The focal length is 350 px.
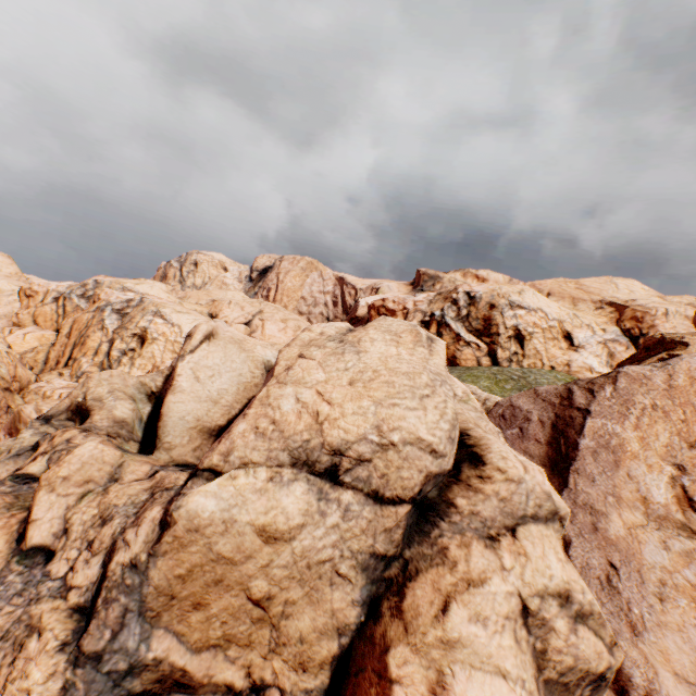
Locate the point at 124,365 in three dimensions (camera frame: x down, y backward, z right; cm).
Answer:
(222, -4312, -2769)

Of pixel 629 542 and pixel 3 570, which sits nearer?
pixel 3 570

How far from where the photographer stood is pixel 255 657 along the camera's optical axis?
11.3ft

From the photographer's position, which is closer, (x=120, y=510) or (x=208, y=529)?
(x=208, y=529)

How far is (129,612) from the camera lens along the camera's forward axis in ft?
11.2

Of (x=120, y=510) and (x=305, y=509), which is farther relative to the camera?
(x=120, y=510)

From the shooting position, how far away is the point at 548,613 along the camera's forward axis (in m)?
2.88

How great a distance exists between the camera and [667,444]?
16.7 ft

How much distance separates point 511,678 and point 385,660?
0.96m

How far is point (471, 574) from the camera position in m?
3.06

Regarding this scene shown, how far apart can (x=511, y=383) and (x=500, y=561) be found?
1954 inches

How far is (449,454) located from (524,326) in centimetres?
5818

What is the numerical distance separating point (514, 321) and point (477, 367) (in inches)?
368

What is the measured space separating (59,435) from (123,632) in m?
4.19

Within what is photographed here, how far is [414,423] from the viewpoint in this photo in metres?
3.65

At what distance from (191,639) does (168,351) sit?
45.9 m

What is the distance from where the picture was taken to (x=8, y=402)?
94.3 ft

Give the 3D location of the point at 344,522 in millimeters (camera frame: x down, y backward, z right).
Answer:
(1735, -3459, -38)

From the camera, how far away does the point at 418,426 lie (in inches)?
143

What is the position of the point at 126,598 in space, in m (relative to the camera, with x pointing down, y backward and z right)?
(2.45, -3.41, -2.17)

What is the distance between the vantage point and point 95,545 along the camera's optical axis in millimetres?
4020

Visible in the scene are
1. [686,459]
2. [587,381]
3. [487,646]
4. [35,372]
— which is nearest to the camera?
[487,646]

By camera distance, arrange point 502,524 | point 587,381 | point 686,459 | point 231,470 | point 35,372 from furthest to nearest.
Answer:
point 35,372 > point 587,381 > point 686,459 > point 231,470 > point 502,524
